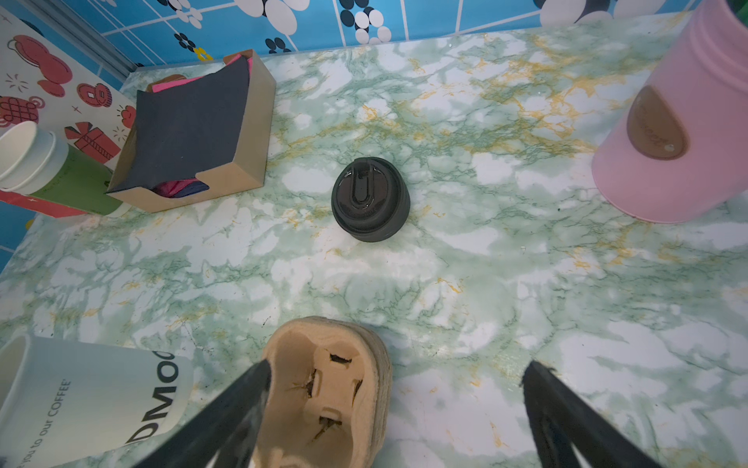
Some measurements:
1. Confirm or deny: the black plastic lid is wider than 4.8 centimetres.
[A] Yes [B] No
A
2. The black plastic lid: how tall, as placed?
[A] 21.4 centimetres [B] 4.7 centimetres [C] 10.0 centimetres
B
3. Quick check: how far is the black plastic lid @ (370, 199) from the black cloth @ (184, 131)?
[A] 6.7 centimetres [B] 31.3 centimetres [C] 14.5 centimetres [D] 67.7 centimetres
B
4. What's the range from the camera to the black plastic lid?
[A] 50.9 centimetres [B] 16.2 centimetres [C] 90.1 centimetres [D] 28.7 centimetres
D
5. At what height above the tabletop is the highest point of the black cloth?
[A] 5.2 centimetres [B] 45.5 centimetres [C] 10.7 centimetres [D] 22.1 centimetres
A
